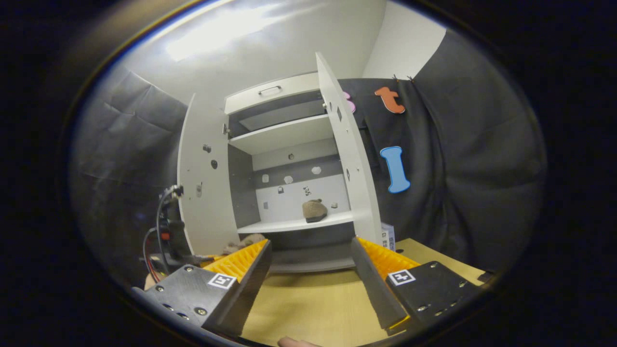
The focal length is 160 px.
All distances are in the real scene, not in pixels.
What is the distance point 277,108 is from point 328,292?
968 mm

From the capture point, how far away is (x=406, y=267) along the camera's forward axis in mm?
74

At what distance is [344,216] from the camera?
55.6 centimetres

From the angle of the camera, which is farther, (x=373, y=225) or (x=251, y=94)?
(x=251, y=94)

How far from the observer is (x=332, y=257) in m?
0.53

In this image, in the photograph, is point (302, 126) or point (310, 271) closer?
point (310, 271)

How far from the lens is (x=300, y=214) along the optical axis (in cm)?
82.0

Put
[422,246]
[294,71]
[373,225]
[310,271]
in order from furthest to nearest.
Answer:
[294,71] → [422,246] → [310,271] → [373,225]

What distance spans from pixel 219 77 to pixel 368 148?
198.5 cm

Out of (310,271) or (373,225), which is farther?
(310,271)

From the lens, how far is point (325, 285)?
46.4cm

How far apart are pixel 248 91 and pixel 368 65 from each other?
1930 millimetres

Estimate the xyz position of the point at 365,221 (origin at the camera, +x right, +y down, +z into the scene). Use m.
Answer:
(0.125, 0.112, 0.313)

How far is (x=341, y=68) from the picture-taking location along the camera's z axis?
1.64 m

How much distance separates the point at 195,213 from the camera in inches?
14.08

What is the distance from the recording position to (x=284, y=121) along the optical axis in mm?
870

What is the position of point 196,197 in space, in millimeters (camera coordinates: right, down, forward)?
(-345, 71, 377)

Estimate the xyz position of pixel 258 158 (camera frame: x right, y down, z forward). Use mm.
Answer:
(-306, -127, 891)

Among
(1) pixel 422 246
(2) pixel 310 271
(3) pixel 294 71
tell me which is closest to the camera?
(2) pixel 310 271

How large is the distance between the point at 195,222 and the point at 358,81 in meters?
1.36

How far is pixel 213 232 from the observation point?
0.41 metres

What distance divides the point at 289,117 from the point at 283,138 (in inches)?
7.76

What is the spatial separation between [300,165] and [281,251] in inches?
20.97
